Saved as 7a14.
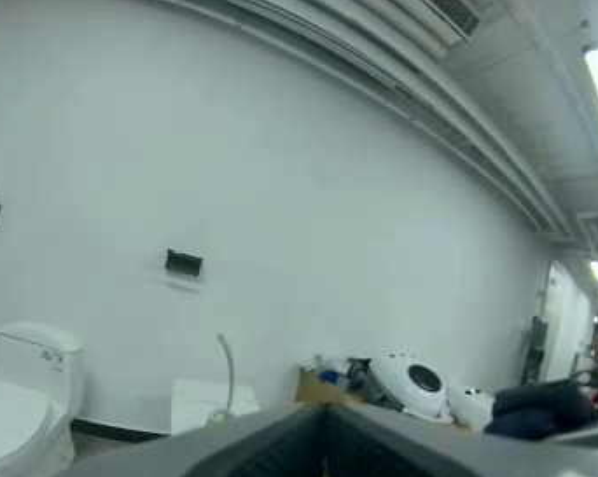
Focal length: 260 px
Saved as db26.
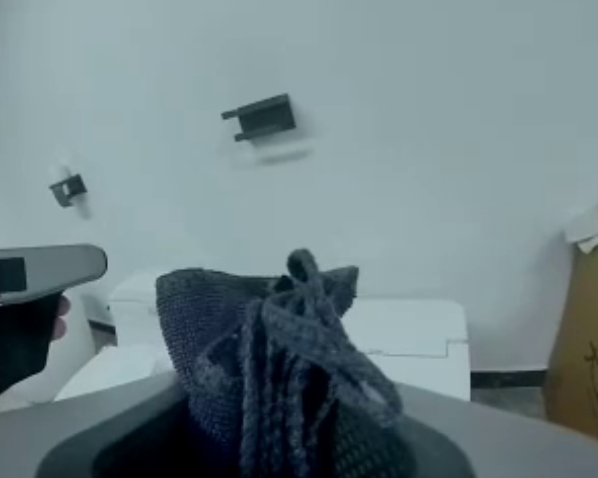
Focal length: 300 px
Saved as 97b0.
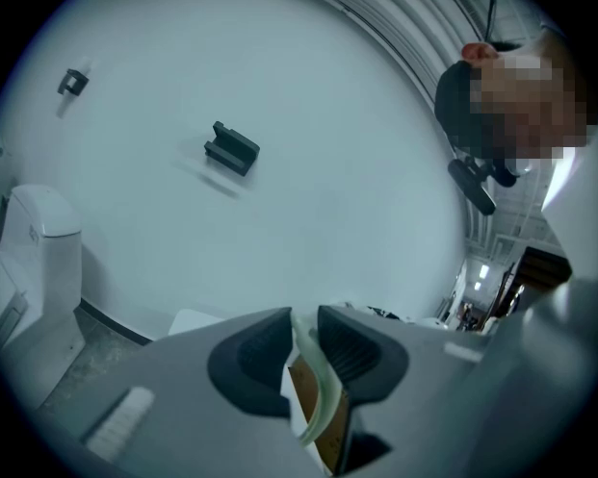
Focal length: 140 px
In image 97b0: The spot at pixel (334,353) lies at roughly 8 cm from the camera.
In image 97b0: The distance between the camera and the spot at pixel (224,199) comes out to 50 cm.
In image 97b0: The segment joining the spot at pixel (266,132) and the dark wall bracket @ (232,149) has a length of 15 cm.
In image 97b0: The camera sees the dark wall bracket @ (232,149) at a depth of 44 cm.
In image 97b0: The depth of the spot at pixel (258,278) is 61 cm.
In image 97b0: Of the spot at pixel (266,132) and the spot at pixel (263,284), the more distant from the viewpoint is the spot at pixel (263,284).
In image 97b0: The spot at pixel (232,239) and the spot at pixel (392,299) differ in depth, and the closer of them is the spot at pixel (232,239).
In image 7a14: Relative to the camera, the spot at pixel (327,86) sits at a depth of 172 cm.
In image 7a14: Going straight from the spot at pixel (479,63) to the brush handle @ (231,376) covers 243 cm.
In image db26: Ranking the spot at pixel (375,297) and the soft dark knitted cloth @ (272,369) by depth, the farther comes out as the spot at pixel (375,297).
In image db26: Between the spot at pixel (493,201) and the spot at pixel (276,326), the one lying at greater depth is the spot at pixel (493,201).
